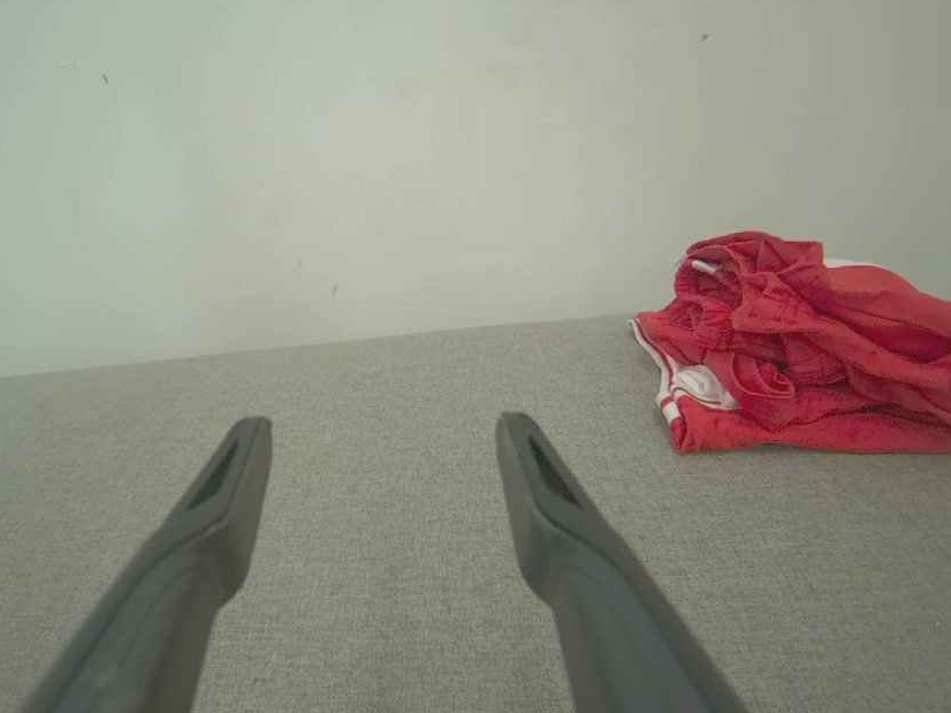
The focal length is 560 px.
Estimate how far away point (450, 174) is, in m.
0.578
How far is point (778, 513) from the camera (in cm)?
25.5
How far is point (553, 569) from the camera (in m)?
0.083
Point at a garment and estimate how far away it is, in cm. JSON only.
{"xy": [829, 351], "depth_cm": 27.1}
